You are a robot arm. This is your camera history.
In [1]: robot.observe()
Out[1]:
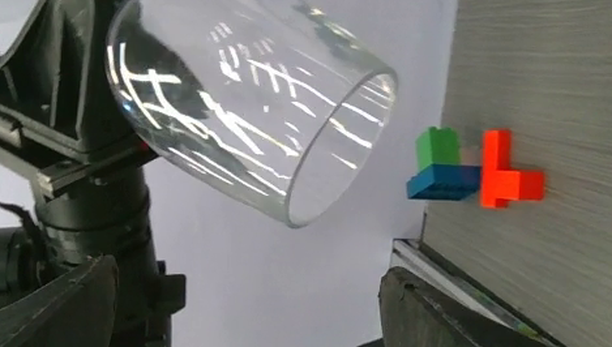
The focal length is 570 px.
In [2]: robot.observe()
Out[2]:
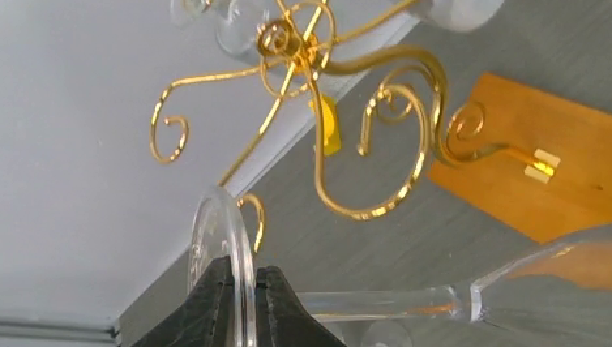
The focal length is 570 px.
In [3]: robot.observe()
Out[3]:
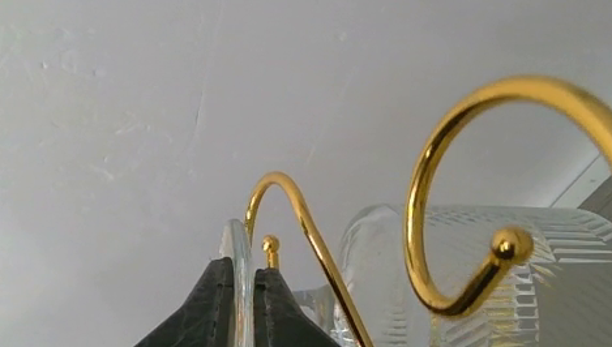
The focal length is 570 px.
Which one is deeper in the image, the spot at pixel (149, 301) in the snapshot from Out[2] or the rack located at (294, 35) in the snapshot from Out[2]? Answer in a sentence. The spot at pixel (149, 301) in the snapshot from Out[2] is the farther one.
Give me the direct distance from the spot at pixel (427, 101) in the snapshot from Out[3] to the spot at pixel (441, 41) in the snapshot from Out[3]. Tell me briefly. About 4.7 centimetres.
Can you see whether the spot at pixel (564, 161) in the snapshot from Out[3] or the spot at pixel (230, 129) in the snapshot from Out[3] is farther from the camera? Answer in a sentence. The spot at pixel (564, 161) in the snapshot from Out[3] is deeper.
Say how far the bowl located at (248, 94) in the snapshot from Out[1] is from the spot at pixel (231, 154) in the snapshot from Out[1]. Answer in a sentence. It's about 1.8 centimetres.
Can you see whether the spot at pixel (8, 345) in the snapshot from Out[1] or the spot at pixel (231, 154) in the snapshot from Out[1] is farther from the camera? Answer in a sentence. The more distant is the spot at pixel (231, 154) in the snapshot from Out[1].
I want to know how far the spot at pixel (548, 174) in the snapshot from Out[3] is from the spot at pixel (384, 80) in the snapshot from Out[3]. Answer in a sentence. It's about 19.5 centimetres.
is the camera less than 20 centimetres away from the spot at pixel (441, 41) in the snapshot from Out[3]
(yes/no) no
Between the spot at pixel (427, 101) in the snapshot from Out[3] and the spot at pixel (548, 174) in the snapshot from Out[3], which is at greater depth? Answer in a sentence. It's the spot at pixel (548, 174) in the snapshot from Out[3].
